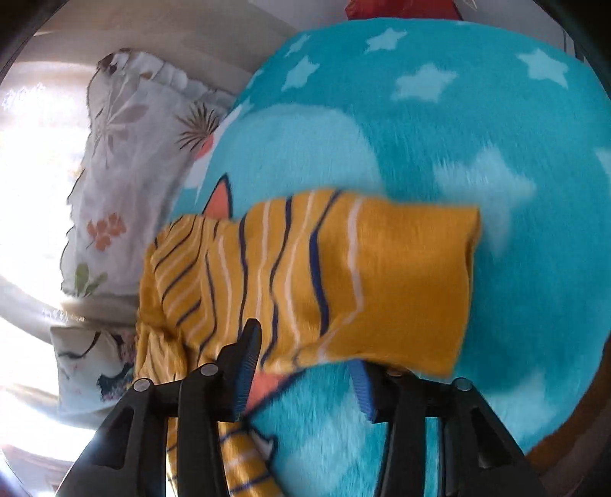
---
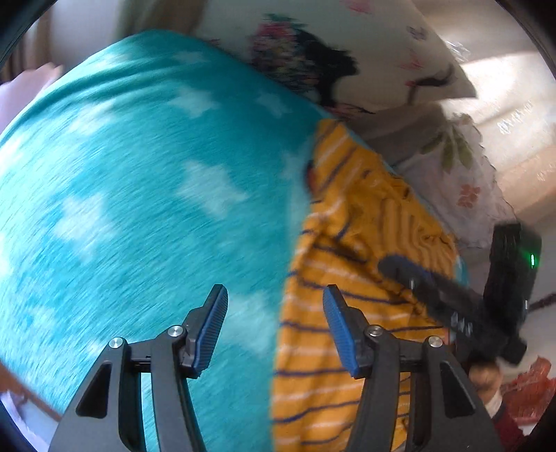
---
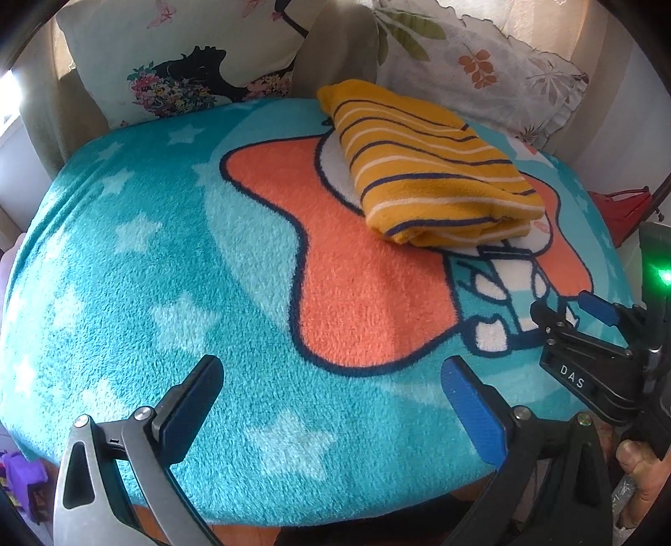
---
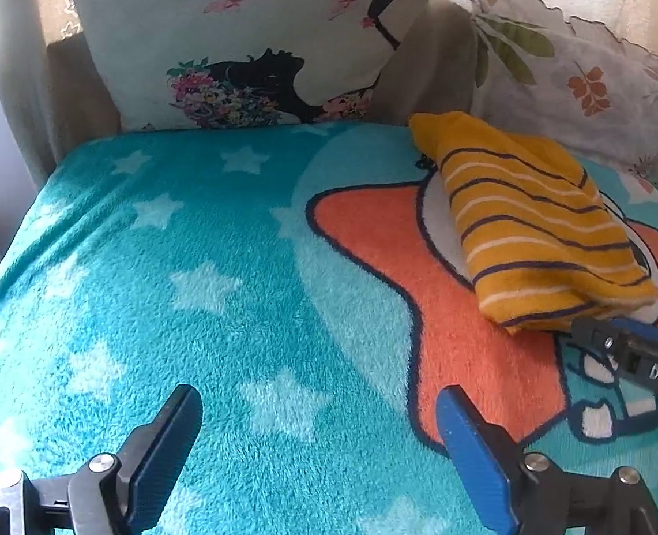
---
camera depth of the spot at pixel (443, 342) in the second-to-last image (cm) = 18.6
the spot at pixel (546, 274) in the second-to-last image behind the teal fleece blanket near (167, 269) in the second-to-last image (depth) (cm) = 5.1
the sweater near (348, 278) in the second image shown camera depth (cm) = 21.0
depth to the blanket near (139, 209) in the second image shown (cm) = 13.5
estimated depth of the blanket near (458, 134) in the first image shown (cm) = 9.4
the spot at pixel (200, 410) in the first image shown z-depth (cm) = 5.2
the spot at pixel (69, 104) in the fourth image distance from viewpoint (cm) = 36.9
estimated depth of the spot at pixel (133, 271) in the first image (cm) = 37.8
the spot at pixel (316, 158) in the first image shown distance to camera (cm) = 16.4
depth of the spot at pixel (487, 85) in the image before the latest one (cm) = 28.5
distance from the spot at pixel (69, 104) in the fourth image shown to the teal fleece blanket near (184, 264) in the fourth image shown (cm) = 35.4
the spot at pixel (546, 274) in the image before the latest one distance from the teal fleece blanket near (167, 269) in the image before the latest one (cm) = 40.5
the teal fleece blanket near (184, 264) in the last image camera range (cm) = 28.6
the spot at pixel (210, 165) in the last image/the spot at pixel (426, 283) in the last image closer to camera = spot at pixel (426, 283) in the last image
